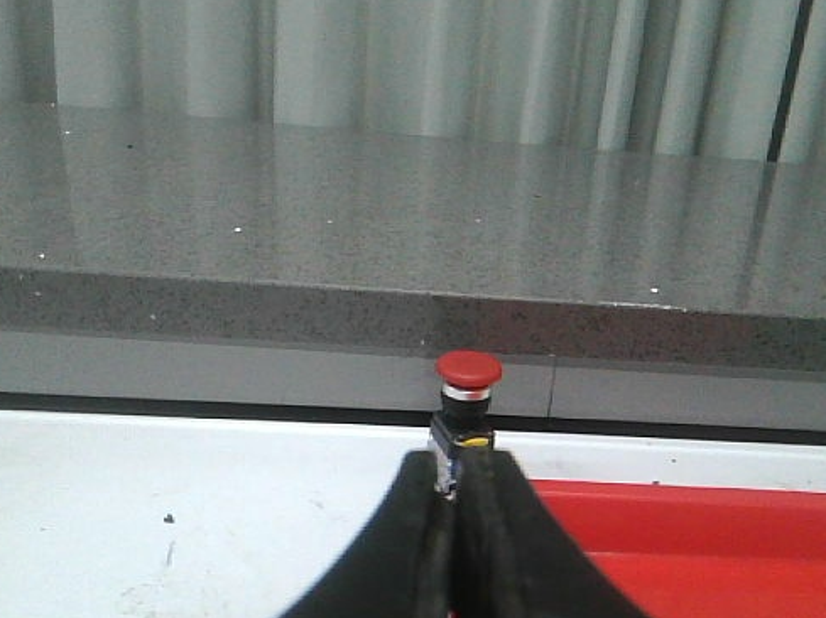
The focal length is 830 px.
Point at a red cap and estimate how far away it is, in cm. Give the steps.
Pixel: (463, 367)
Edge pixels: (436, 369), (500, 369)
Size in the image = 500 - 436 = 64 px
True size: about 3.6 cm
Depth = focal length * true size / size in the image = 830 * 3.6 / 64 = 46.7 cm
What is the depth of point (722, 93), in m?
1.17
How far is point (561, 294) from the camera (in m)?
0.53
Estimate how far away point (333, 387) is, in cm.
54.9
